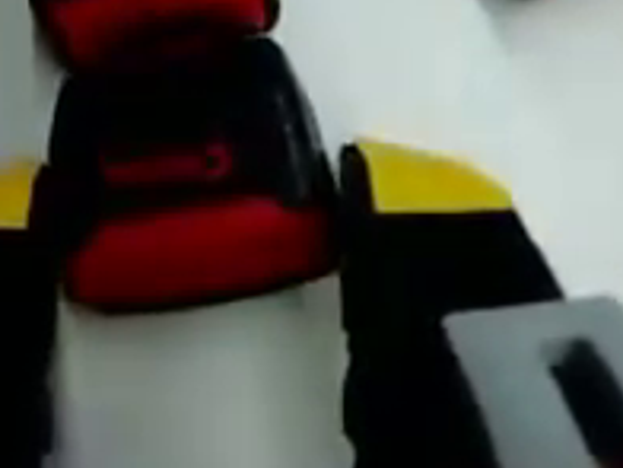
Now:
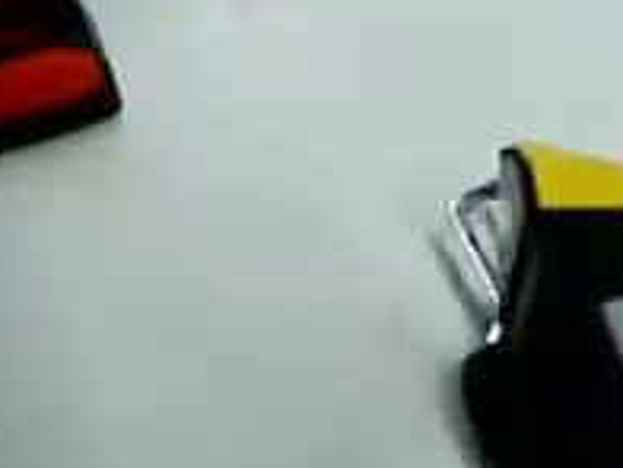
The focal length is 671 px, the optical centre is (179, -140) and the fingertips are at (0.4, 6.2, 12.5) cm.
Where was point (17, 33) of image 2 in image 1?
[176, 158]
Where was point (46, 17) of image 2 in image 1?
[226, 118]
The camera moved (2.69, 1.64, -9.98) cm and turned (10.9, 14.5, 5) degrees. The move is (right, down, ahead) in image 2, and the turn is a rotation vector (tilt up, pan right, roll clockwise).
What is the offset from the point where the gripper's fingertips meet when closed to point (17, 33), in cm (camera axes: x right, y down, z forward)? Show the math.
Same point in image 1: (176, 158)
Lens distortion: noticeable, but triangulation still works here
Without the rotation = (176, 158) rotated by (-10.9, -14.5, -5) degrees = (28, 347)
Parallax in y = 347 - 33 = 314 px
Pixels from centre = 347 - (-140) = 487 px
Depth = (focal length × move down - pixels from centre × move ahead) / parallax = (671 × 1.64 - 487 × (-9.98)) / 314 = (1100.44 - (-4860.26)) / 314 = 5960.7 / 314 = 19.0 cm
Right of the camera ≈ -4.8 cm
Down from the camera ≈ 5.1 cm
Offset = (right, down, depth) - fingertips = (-4.8, 5.1, 19.0) - (0.4, 6.2, 12.5) = (-5.2, -1.1, 6.5) cm
Is that point where the fingertips would close? no
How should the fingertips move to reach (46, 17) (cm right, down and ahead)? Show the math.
Same point in image 1: (226, 118)
Lens distortion: noticeable, but triangulation still works here
Without the rotation = (226, 118) rotated by (-10.9, -14.5, -5) degrees = (82, 284)
Parallax in y = 284 - 17 = 267 px
Pixels from centre = 284 - (-140) = 424 px
Depth = (focal length × move down - pixels from centre × move ahead) / parallax = (671 × 1.64 - 424 × (-9.98)) / 267 = (1100.44 - (-4231.52)) / 267 = 5331.96 / 267 = 20.0 cm
Right of the camera ≈ -4.1 cm
Down from the camera ≈ 4.8 cm
Offset = (right, down, depth) - fingertips = (-4.1, 4.8, 20.0) - (0.4, 6.2, 12.5) = (-4.5, -1.4, 7.5) cm
Is that point where the fingertips would close? no
